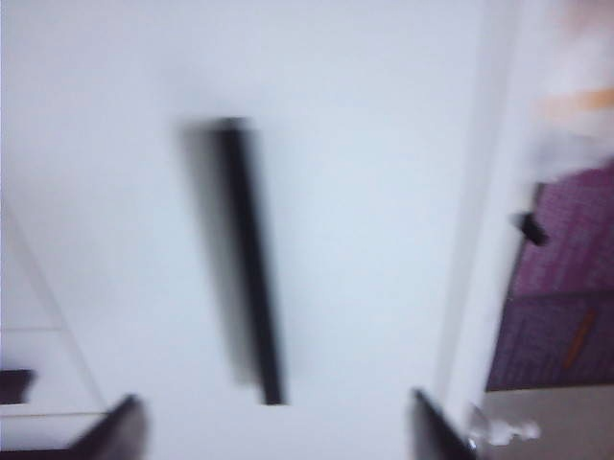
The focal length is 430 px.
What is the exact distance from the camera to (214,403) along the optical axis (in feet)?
0.825

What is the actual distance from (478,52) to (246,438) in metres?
0.247

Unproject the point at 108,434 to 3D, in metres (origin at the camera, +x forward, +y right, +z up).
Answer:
(0.081, -0.038, -0.038)

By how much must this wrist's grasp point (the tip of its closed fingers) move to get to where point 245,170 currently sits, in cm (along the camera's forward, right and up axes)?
(6.2, -1.6, 6.0)

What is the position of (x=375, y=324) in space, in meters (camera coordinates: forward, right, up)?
(0.221, 0.031, -0.047)

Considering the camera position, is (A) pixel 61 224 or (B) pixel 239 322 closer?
(A) pixel 61 224

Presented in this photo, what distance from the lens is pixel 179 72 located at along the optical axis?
0.149m

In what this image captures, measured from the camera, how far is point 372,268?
7.90 inches

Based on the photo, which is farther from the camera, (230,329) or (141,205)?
(230,329)

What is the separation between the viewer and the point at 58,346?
221 mm

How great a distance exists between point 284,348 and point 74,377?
0.375ft

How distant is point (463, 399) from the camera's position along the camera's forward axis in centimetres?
25.9

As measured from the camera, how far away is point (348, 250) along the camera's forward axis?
194mm

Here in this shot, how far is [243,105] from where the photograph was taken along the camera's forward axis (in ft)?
0.513

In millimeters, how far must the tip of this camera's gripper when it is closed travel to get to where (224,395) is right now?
168

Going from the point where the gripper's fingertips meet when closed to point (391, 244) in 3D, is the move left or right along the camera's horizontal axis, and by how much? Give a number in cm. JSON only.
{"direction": "right", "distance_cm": 4.3}

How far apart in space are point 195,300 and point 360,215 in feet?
0.292

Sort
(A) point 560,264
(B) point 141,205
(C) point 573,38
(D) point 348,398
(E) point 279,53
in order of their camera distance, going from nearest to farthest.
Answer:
(E) point 279,53, (B) point 141,205, (C) point 573,38, (D) point 348,398, (A) point 560,264

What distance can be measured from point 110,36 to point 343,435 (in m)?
0.248

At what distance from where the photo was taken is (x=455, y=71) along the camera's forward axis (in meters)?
0.153

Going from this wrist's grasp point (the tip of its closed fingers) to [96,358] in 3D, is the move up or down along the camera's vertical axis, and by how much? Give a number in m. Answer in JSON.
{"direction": "down", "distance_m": 0.028}

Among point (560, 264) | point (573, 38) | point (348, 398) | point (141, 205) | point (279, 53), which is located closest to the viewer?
point (279, 53)

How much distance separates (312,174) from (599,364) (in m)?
1.533

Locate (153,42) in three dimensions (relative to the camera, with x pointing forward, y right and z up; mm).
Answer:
(144, -53, 62)

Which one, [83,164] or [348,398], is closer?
[83,164]

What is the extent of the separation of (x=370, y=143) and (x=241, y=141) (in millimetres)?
49

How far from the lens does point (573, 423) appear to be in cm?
150.5
